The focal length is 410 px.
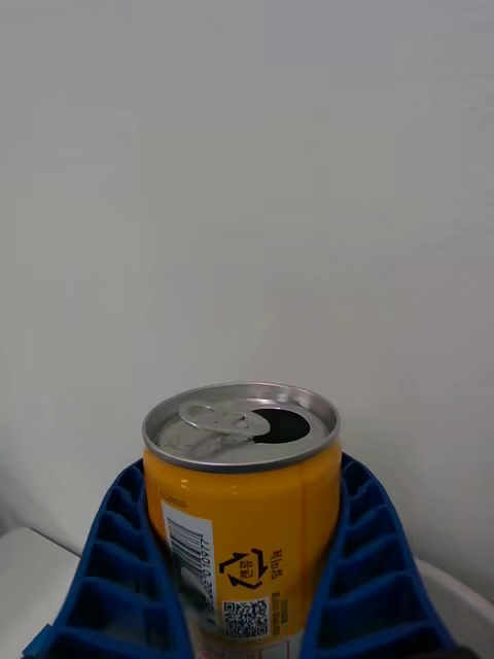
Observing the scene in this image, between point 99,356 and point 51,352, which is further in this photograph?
point 51,352

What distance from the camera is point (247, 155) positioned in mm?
214

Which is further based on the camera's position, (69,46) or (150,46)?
(69,46)

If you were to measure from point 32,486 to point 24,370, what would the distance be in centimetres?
24.4

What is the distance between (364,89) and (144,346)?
23.2cm

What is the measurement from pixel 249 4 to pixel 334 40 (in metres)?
0.04

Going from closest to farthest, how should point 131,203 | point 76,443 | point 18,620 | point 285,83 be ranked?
point 285,83 < point 131,203 < point 76,443 < point 18,620

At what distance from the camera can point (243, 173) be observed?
21.9cm

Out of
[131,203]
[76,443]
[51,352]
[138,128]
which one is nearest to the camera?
[138,128]

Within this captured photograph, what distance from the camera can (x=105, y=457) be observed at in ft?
1.46

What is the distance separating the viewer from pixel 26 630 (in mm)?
520

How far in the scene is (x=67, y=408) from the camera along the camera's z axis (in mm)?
432

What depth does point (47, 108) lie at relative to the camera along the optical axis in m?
0.27

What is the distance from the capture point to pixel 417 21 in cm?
16.1

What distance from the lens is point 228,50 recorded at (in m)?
0.20

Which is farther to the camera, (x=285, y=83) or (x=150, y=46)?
(x=150, y=46)

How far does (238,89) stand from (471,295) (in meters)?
0.15

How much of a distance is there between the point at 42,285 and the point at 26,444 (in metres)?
0.28

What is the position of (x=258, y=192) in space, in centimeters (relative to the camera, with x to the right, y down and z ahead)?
(0.7, -7.5, 21.9)

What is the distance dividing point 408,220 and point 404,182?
18 mm

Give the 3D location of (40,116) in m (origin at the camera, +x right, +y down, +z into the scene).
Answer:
(-0.143, -0.149, 0.279)

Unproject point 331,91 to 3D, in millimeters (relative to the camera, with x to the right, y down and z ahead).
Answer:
(39, -109, 183)

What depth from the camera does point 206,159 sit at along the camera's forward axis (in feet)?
0.74
